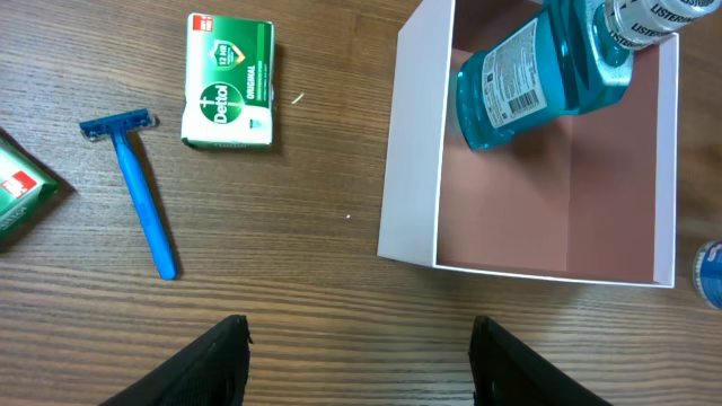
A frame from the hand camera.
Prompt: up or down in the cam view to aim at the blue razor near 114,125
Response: up

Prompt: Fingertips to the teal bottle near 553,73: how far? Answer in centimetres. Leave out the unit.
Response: 20.6

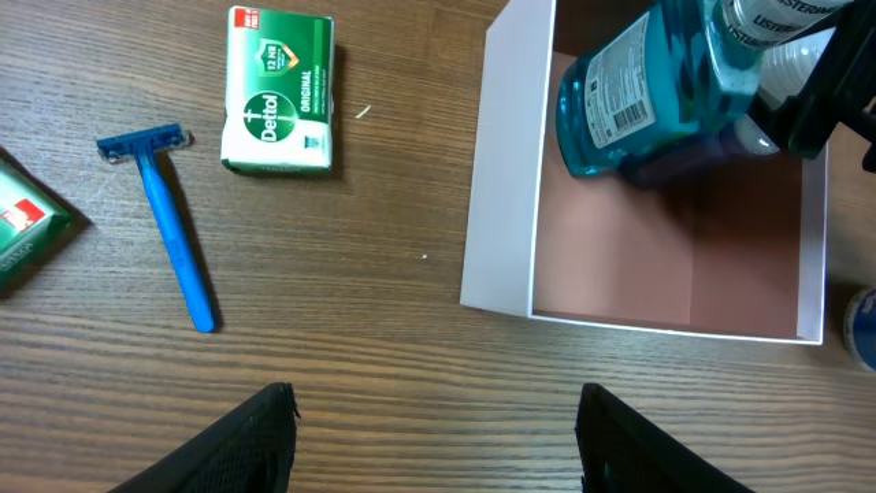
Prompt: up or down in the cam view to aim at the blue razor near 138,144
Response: up

